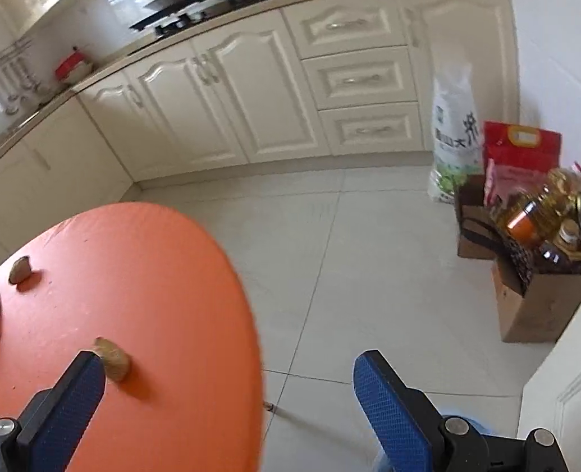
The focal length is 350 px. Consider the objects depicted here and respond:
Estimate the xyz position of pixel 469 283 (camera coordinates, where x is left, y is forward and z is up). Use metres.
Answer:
(-0.526, 0.906, -0.124)

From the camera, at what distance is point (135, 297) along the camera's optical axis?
0.246 m

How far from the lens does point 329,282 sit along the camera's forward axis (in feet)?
3.445

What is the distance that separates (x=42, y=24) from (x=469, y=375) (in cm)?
270.6

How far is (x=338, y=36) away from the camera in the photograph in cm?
101.3

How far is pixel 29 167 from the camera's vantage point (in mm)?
1195

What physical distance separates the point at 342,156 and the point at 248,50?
1.810 ft

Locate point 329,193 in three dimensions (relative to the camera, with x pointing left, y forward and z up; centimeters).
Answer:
(-15.5, 134.1, 16.5)

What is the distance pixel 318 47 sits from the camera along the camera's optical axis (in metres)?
1.063

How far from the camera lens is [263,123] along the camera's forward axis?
1356 mm

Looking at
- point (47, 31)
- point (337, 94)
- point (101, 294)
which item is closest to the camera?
point (101, 294)

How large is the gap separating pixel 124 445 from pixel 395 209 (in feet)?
3.771

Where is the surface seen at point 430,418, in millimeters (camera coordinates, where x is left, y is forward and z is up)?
(-39, 77, -46)

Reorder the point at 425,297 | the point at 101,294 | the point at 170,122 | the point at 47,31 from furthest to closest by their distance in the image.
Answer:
the point at 47,31
the point at 170,122
the point at 425,297
the point at 101,294

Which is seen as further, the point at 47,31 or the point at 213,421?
the point at 47,31

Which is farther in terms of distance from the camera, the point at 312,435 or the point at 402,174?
the point at 402,174

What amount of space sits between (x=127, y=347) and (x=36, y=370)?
10.5cm

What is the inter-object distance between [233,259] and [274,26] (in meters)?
0.843

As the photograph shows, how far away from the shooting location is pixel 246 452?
146 millimetres

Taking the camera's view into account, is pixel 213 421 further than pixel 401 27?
No

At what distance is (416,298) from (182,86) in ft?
3.862

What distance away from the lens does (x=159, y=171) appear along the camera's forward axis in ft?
5.612

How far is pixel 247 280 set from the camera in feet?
3.743
